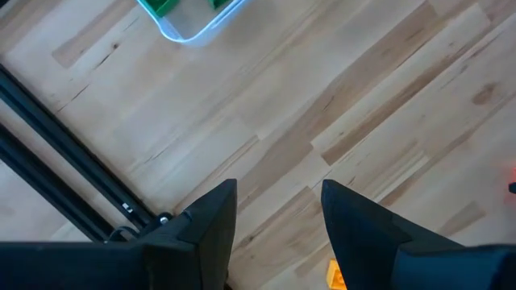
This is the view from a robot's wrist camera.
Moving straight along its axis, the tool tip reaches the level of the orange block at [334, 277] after 0.181 m.
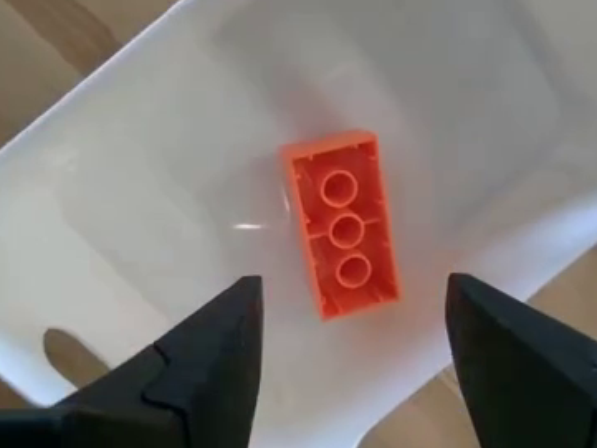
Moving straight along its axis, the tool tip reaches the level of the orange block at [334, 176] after 0.085 m.
